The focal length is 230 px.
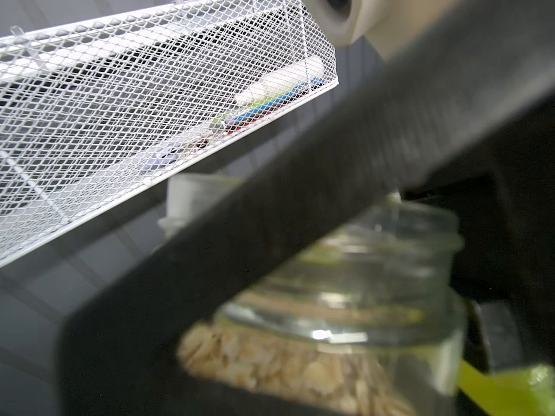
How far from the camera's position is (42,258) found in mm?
278

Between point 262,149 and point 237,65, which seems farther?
point 262,149

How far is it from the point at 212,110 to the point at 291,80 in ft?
0.35

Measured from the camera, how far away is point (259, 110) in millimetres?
259

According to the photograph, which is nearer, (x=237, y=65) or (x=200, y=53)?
(x=200, y=53)

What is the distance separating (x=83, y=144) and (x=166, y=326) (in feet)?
0.98

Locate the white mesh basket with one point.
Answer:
(93,126)

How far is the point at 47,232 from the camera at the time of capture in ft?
0.56

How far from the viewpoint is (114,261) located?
329 millimetres

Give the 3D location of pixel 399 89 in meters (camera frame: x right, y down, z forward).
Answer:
(0.012, -0.011, 0.023)

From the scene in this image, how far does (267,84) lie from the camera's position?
0.972 ft

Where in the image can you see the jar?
(364, 288)

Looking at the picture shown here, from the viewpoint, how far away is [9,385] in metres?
0.30

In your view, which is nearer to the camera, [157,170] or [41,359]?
[157,170]

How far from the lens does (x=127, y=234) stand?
32.9cm

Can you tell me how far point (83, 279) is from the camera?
313 millimetres

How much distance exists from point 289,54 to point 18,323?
0.47 meters

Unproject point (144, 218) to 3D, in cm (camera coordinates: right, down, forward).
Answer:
(-19.0, 1.4, 33.6)

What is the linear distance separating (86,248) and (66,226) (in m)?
0.16

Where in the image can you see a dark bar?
[309,201]
